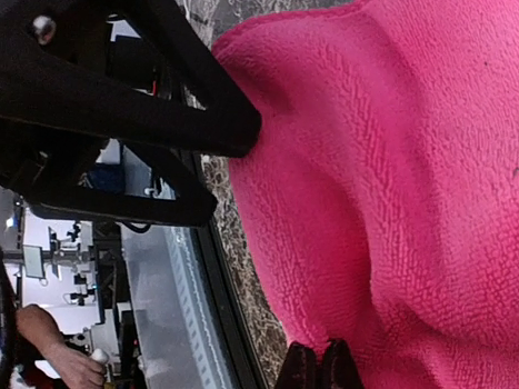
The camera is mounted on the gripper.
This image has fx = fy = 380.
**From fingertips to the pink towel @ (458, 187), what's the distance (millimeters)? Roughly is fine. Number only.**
58

